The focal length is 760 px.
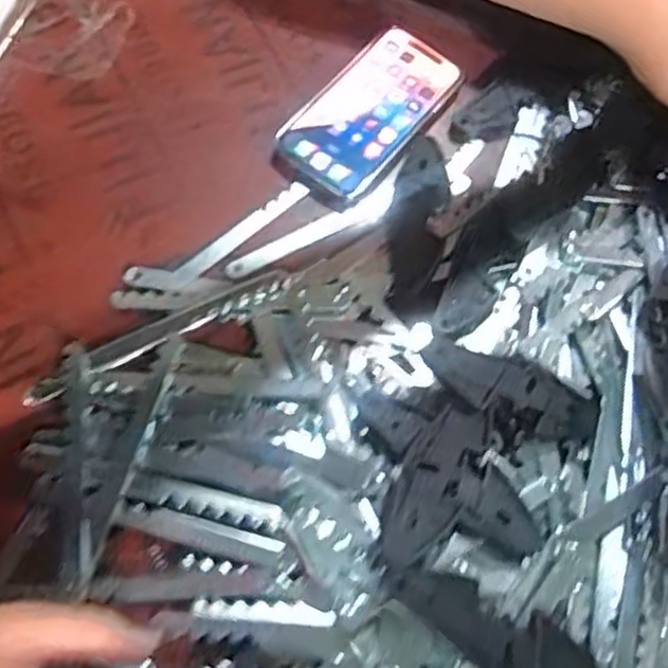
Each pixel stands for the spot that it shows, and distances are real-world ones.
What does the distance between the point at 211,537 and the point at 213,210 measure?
0.694ft

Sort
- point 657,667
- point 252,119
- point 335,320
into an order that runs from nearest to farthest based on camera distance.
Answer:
point 657,667
point 335,320
point 252,119

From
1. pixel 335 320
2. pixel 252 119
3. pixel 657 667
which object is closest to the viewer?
pixel 657 667

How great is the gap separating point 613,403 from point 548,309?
2.77 inches

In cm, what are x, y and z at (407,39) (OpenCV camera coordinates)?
(5.4, -21.9, 55.7)

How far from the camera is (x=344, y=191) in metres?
0.52

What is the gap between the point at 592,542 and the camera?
0.42 metres

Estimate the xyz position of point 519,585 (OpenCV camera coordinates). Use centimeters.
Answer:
(10.3, 13.9, 42.4)

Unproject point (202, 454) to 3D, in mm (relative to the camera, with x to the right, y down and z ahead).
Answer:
(-76, 70, 455)

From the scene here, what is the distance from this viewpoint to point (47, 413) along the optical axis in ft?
1.53

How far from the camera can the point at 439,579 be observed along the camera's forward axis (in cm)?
40.8

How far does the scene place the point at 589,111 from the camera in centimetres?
54.5

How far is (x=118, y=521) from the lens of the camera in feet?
1.42

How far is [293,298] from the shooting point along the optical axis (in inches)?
19.28

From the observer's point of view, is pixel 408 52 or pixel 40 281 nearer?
pixel 40 281

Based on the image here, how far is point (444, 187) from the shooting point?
51.7 cm

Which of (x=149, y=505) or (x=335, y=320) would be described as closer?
(x=149, y=505)

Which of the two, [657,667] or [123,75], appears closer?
[657,667]

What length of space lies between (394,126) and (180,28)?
0.18 meters

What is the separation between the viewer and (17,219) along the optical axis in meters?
0.51

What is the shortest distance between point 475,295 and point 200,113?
23.5 centimetres

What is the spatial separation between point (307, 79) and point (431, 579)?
1.161ft

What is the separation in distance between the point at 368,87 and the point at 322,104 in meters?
0.04
